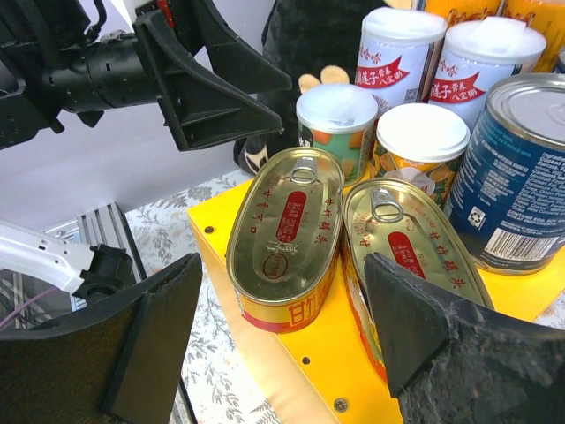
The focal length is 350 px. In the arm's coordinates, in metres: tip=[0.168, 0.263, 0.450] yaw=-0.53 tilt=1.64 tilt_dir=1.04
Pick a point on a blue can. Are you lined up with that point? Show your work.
Blue can: at (505, 207)
Going straight down, the gripper lands at: (293, 350)
Offset right in the picture ≈ 0.134 m
Offset up in the picture ≈ 0.062 m
Picture right, in the arm's axes = (cos(yaw), sin(yaw)) = (cos(-0.53), sin(-0.53)) = (0.863, -0.506)
Picture up, in the arm's axes = (-sin(yaw), cos(yaw)) = (0.506, 0.863)
Move = offset right × picture right + offset up × picture up = 0.134 × (0.863, -0.506) + 0.062 × (0.506, 0.863) = (0.147, -0.014) m
Goal = tip + move = (0.168, 0.263) + (0.147, -0.014) = (0.315, 0.249) m
Distance to move = √(0.147² + (-0.014)²) = 0.148 m
Lined up (within 0.02 m)? 0.148 ≥ 0.02, so no
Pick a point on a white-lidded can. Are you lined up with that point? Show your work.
White-lidded can: at (493, 49)
Going straight down, the gripper lands at: (293, 350)
Offset right in the picture ≈ 0.143 m
Offset up in the picture ≈ 0.154 m
Picture right, in the arm's axes = (cos(yaw), sin(yaw)) = (cos(-0.53), sin(-0.53)) = (0.863, -0.506)
Picture up, in the arm's axes = (-sin(yaw), cos(yaw)) = (0.506, 0.863)
Move = offset right × picture right + offset up × picture up = 0.143 × (0.863, -0.506) + 0.154 × (0.506, 0.863) = (0.201, 0.061) m
Goal = tip + move = (0.168, 0.263) + (0.201, 0.061) = (0.369, 0.324) m
Distance to move = √(0.201² + 0.061²) = 0.210 m
Lined up (within 0.02 m)? 0.210 ≥ 0.02, so no
